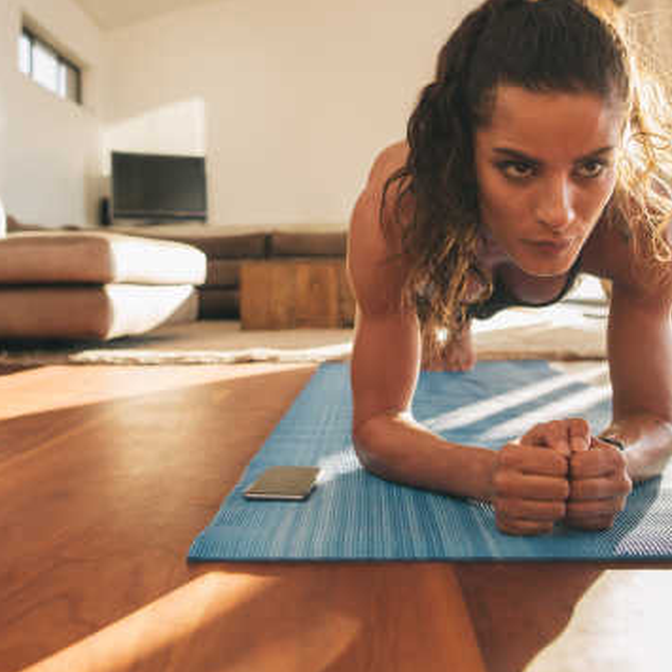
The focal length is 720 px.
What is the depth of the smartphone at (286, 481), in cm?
88.9
